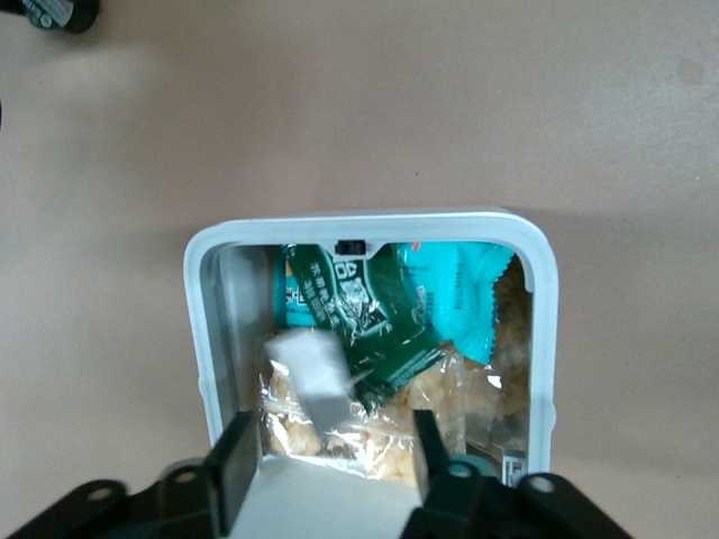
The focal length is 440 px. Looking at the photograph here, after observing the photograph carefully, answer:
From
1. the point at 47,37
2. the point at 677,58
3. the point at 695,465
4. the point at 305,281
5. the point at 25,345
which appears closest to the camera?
the point at 305,281

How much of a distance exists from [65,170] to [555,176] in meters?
0.358

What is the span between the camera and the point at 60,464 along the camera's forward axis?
40.7 cm

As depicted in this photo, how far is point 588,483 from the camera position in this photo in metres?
0.282

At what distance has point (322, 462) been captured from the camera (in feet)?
0.709

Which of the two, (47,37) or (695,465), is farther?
(47,37)

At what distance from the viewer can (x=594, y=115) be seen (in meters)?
0.239

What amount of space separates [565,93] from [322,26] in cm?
15.0

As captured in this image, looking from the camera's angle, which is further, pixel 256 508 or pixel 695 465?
pixel 695 465

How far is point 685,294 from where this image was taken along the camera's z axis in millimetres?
245

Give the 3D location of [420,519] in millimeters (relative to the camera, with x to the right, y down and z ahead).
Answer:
(12, 51, 88)

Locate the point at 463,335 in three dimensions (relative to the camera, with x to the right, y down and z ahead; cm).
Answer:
(4.2, 2.7, 18.1)

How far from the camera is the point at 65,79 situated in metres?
0.323

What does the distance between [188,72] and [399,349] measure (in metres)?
0.243

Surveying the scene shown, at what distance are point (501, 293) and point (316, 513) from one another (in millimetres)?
142

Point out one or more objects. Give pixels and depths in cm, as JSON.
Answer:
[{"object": "pale blurred strip", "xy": [309, 376], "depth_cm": 19.8}, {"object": "bin", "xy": [537, 337], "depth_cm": 15.5}]

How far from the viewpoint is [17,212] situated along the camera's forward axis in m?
0.361

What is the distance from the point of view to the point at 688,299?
0.805 feet
